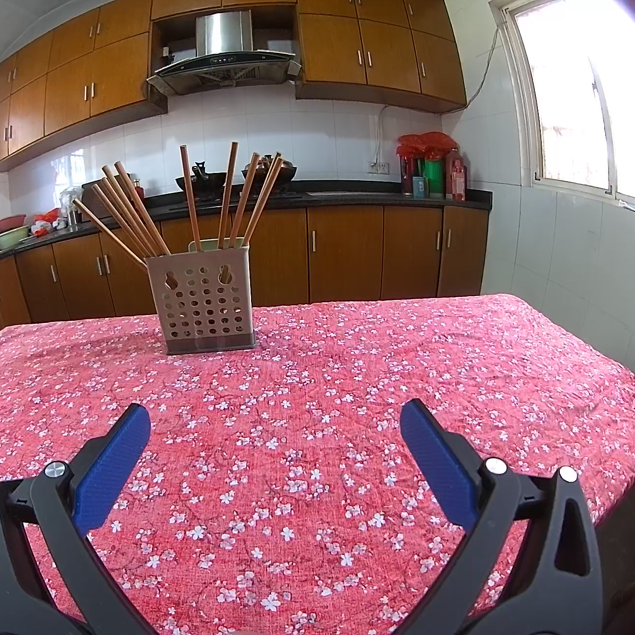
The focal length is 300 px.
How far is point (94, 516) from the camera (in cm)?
5.7
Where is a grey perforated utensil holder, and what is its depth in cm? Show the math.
Position in the image: (204, 314)
Edge pixels: (155, 304), (250, 297)
Apparent size = sqrt((250 - 155)^2 + (304 - 297)^2) = 95 px
True size ≈ 13.0 cm
Depth = focal length * true size / apparent size = 300 * 13.0 / 95 = 41.1 cm
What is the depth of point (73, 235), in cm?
144.4
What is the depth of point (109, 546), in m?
0.15
